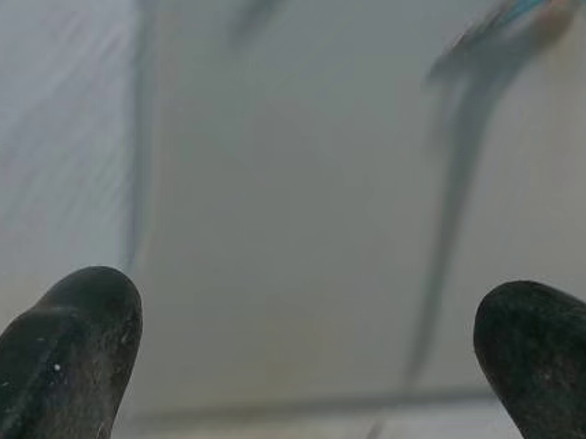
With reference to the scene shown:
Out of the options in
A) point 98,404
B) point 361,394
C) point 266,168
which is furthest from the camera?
point 361,394

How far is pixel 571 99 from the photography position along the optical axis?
0.577ft

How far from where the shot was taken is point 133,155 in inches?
5.53

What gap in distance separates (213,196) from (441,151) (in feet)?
0.225

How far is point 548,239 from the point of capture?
0.196 metres

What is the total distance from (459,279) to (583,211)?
0.050 meters

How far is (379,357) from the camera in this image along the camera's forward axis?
0.192m

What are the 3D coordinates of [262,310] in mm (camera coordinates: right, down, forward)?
(-9, 28, 168)

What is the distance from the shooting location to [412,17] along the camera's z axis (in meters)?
0.149

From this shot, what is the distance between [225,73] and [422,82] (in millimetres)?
55

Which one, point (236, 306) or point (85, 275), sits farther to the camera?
point (236, 306)

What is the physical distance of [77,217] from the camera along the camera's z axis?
141mm

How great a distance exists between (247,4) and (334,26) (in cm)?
2.3

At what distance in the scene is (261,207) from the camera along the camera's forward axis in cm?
15.5

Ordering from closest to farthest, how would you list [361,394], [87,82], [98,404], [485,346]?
1. [98,404]
2. [485,346]
3. [87,82]
4. [361,394]

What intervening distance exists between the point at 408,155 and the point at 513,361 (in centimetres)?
8.4

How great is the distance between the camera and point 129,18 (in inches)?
5.09

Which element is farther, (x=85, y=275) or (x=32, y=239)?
(x=32, y=239)

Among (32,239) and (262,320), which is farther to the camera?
(262,320)

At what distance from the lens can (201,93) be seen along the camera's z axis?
140mm

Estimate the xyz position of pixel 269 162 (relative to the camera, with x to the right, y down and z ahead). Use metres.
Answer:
(-0.006, -0.015, 0.152)

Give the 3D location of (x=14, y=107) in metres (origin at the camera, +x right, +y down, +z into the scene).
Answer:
(-0.064, -0.026, 0.128)
